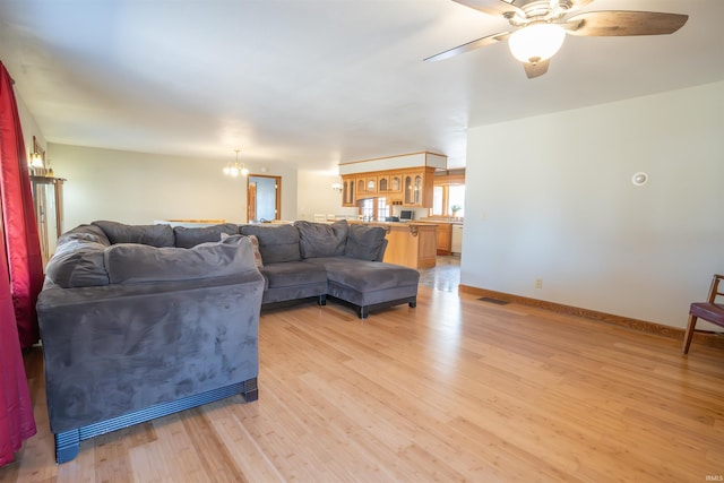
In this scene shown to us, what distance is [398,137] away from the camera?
5.50m

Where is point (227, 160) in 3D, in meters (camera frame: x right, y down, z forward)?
(-3.50, -2.12, 8.88)

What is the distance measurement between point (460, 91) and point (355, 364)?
8.91ft

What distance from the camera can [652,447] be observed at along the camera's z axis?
174cm

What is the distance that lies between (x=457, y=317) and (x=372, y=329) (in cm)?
107

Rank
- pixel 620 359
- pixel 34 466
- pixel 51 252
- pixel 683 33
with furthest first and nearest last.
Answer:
1. pixel 51 252
2. pixel 620 359
3. pixel 683 33
4. pixel 34 466

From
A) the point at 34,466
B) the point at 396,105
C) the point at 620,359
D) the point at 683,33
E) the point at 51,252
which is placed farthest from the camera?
the point at 51,252

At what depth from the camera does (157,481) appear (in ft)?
4.71

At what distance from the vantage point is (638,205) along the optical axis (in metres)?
3.53

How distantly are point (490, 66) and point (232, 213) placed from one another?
7.95 metres

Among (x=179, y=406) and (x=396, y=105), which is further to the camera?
(x=396, y=105)

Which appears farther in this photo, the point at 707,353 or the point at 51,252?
the point at 51,252

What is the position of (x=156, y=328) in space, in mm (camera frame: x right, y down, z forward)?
(-1026, 435, 1701)

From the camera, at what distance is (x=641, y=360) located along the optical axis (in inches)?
110

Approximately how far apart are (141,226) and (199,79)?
5.51ft

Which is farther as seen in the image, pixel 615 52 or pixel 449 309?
pixel 449 309

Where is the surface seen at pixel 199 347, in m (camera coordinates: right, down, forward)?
(-0.88, 0.57, 1.84)

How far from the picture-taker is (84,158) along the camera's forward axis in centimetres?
746

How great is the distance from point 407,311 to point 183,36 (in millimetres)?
3263

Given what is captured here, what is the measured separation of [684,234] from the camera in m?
3.28

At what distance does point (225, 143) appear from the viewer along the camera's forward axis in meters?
6.48

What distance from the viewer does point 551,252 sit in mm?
4168

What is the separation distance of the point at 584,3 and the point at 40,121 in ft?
22.8
